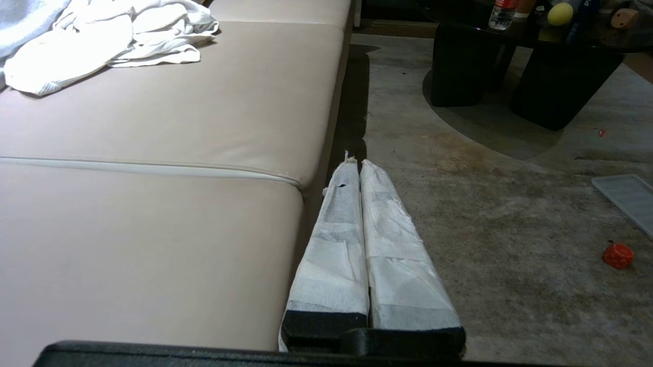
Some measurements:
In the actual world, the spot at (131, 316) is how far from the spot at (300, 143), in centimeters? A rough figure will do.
36 centimeters
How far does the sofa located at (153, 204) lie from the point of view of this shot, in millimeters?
464 millimeters
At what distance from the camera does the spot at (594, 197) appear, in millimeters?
1121 millimeters
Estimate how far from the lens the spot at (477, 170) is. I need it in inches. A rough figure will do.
48 inches
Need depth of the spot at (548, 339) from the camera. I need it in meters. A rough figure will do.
0.77 meters
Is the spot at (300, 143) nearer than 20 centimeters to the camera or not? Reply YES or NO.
NO
